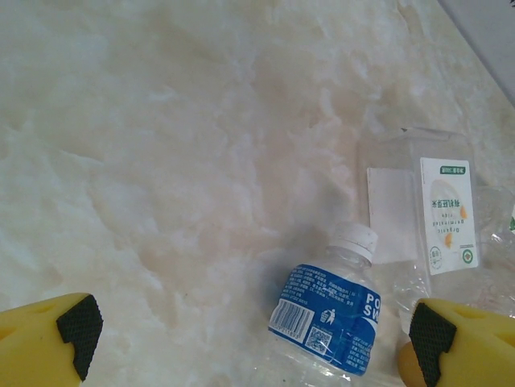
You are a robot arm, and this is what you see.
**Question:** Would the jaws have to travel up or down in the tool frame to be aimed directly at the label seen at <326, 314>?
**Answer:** down

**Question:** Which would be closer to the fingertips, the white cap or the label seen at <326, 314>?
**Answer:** the label

